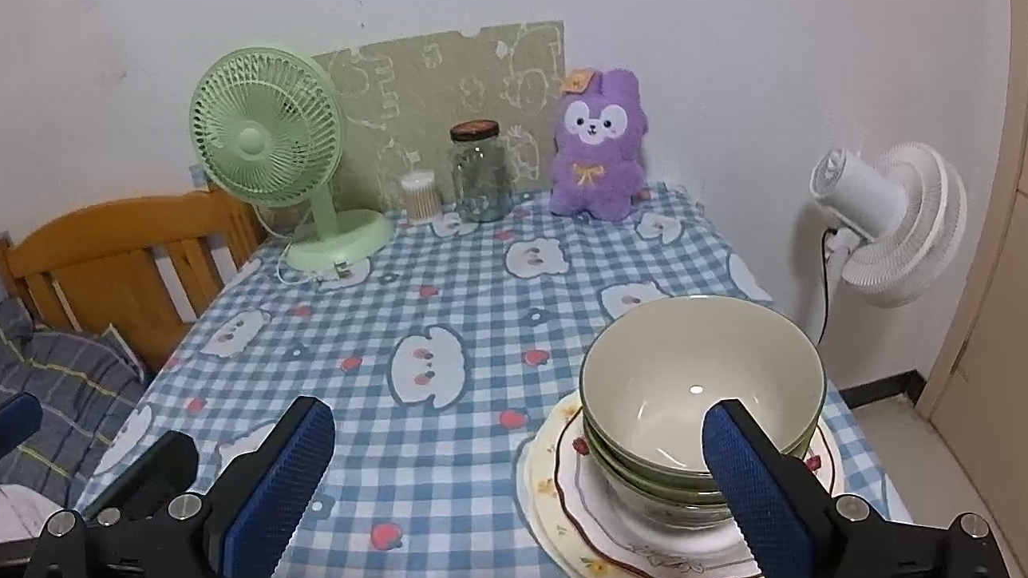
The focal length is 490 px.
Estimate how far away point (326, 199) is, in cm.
67.7
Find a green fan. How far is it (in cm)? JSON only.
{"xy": [266, 121], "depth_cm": 50.2}
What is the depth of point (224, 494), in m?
0.071
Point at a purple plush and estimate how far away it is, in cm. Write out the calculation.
Position in the image: (599, 176)
Endpoints: (556, 141), (640, 146)
Apparent size = √((640 − 556)² + (146 − 141)²) = 84 px
Actual size ≈ 11.9 cm
Distance from the camera = focal length × actual size ÷ apparent size = 490 × 11.9 ÷ 84 = 69.4 cm
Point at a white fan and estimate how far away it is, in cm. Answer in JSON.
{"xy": [900, 207], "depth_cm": 59.7}
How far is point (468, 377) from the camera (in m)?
0.439
